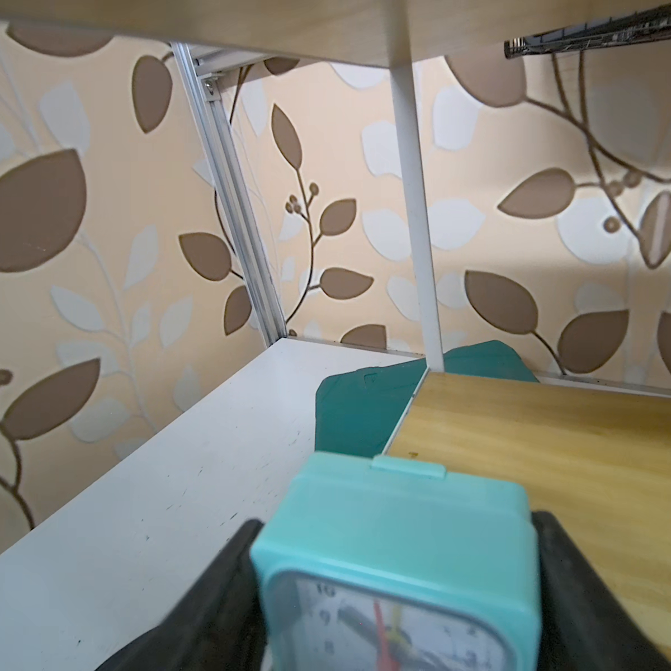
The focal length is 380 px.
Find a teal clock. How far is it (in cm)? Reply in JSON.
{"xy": [393, 553], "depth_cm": 7.7}
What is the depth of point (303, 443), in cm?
46.1
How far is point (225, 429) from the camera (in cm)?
50.9
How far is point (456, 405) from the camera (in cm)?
22.2
